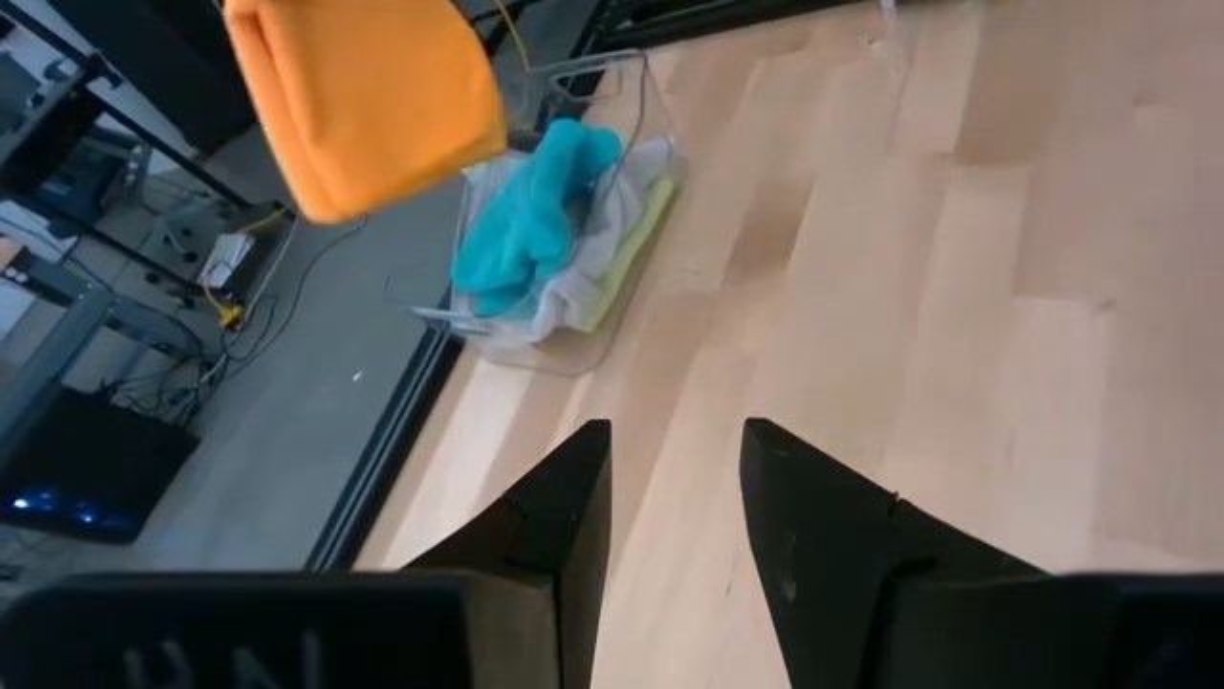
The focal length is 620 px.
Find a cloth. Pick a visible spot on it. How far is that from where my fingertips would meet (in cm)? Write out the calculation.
Where the fingertips would meet: pixel (675, 459), depth ≈ 11.0 cm
Cloth: pixel (368, 75), depth ≈ 38.0 cm
Forward = object depth − fingertip depth = 38.0 − 11.0 = 27.0 cm
Right of the fingertips ≈ -16.4 cm
Down from the fingertips ≈ -18.9 cm
Distance = √(forward² + right² + down²) = √(27.0² + (-16.4)² + (-18.9)²) = 36.8 cm
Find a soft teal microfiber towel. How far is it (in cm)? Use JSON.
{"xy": [517, 249], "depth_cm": 44.5}
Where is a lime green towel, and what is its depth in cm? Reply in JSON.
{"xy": [664, 184], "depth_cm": 52.7}
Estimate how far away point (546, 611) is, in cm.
5.9
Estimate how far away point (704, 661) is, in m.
0.34
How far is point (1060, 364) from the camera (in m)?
0.33
